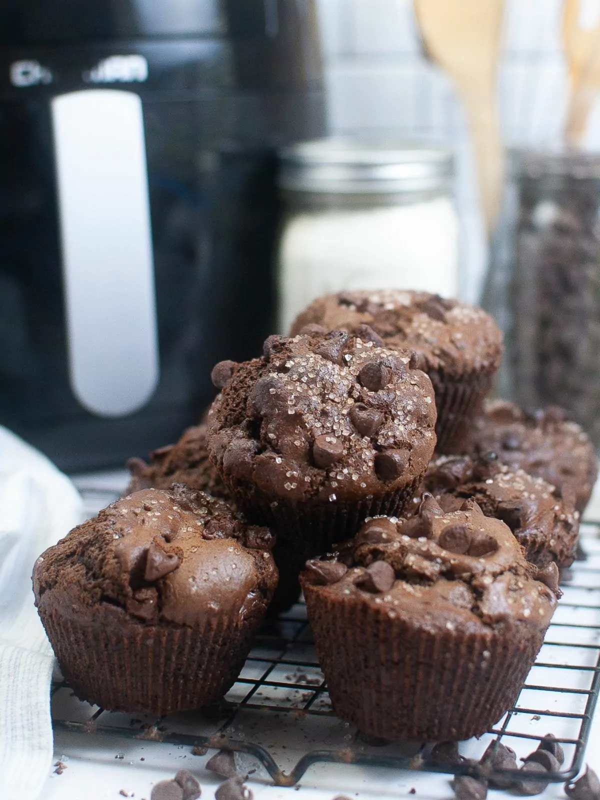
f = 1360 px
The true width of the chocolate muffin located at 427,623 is 72 mm.
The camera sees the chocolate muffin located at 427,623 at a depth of 372 mm.
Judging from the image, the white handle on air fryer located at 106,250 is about 140 mm long.
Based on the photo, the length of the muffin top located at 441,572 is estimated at 71 mm.
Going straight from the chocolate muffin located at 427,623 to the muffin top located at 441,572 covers 19 mm.
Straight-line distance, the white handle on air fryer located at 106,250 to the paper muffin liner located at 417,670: 271 mm.
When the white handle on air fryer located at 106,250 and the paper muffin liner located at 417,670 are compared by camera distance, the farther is the white handle on air fryer.
